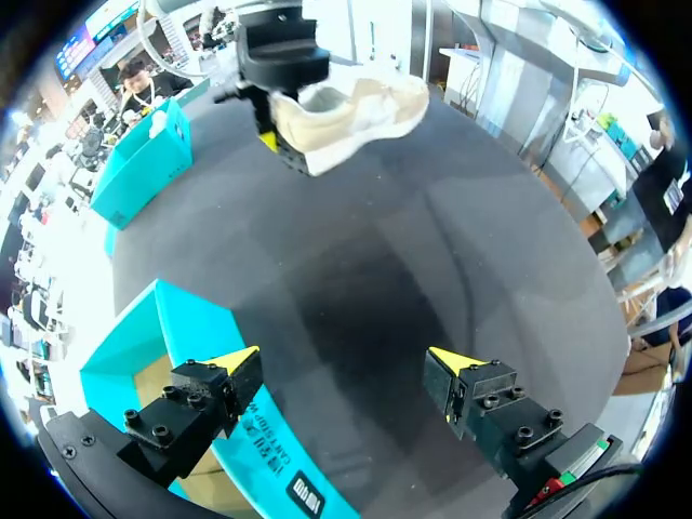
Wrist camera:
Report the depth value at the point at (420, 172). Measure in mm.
I'd estimate 358 mm.
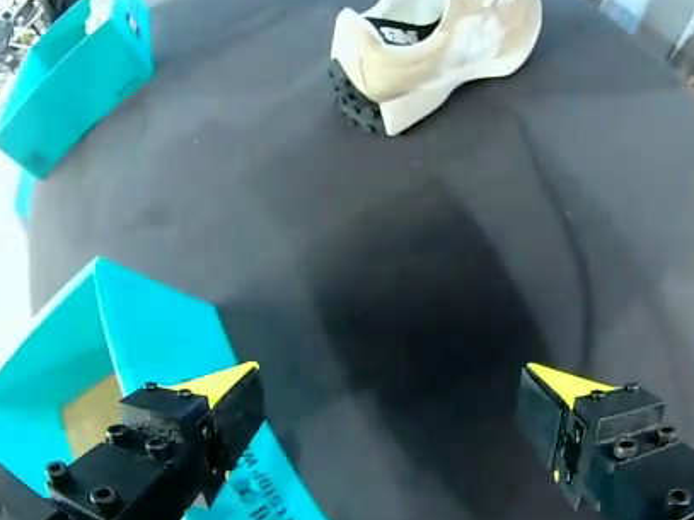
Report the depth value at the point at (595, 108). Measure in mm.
I'd estimate 298 mm.
